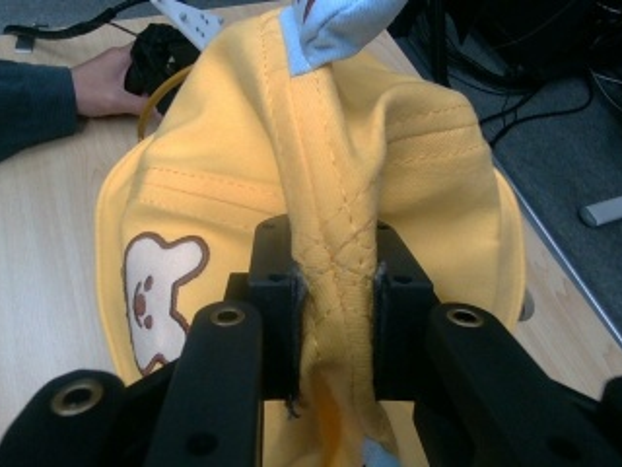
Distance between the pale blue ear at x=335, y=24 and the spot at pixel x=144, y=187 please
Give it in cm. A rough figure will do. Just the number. 8
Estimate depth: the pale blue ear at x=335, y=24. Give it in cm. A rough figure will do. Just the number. 9
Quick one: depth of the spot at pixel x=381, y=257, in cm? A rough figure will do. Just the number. 9
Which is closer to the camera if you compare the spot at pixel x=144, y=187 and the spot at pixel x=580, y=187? spot at pixel x=144, y=187
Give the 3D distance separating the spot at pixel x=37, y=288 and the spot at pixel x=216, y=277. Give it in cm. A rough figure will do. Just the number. 36
